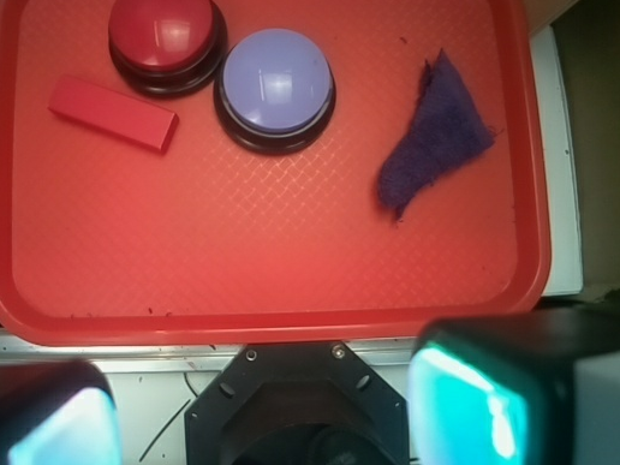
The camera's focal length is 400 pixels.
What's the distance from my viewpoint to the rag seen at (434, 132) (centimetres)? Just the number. 29.4
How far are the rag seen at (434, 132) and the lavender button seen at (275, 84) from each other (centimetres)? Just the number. 11.9
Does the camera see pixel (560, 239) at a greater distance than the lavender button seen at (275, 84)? Yes
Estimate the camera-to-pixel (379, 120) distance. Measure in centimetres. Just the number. 30.6
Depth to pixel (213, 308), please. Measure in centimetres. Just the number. 27.9
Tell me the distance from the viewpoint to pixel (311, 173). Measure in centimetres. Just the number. 29.6
